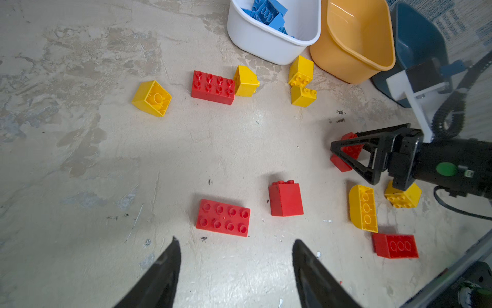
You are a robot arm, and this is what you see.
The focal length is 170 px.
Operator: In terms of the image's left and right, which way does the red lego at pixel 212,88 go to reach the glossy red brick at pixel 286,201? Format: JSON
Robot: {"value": "right"}
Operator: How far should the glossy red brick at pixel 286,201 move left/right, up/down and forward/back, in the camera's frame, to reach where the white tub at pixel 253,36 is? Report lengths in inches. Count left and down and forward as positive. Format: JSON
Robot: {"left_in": 1.4, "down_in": -9.2, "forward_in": 2.1}
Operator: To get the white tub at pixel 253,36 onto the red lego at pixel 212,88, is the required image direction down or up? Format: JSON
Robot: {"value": "down"}
